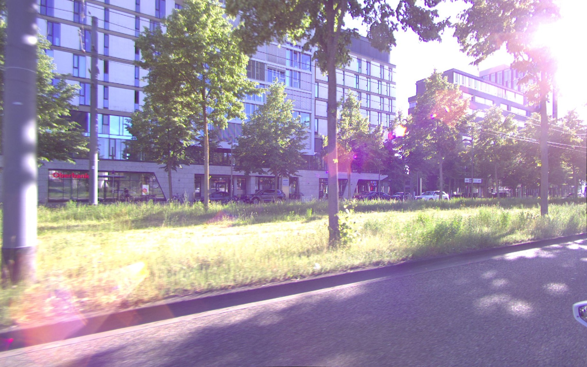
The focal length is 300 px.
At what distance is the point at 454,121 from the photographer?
24.8m

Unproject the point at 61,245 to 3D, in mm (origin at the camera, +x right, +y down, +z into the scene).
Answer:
(-4533, 1109, 5828)

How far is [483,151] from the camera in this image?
30.6 metres

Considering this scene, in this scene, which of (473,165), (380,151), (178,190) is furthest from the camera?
(473,165)

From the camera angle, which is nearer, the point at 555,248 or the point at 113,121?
the point at 555,248

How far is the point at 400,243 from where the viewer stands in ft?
21.3

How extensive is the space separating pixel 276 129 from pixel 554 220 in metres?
23.5

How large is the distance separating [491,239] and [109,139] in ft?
128

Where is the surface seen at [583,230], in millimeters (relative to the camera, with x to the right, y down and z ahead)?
(9445, 1422, 9890)

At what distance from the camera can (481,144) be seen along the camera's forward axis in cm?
3121

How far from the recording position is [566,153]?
3934 centimetres

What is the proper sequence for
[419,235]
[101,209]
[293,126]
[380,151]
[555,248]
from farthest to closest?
[380,151] → [293,126] → [101,209] → [555,248] → [419,235]

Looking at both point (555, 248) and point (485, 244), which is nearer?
point (485, 244)

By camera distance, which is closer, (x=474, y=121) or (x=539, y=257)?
(x=539, y=257)

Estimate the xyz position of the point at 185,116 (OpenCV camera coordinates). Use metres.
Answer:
(-9.64, -5.81, 26.29)

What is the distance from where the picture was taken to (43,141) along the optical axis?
2114 centimetres

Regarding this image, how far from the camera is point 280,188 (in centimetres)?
4580

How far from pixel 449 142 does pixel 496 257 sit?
22.6 meters

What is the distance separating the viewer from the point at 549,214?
10.5 metres

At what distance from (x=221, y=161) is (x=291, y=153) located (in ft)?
67.9

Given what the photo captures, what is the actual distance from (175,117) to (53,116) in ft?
26.4

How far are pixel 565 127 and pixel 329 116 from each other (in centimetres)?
5077

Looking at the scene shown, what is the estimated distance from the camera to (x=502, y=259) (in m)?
6.45
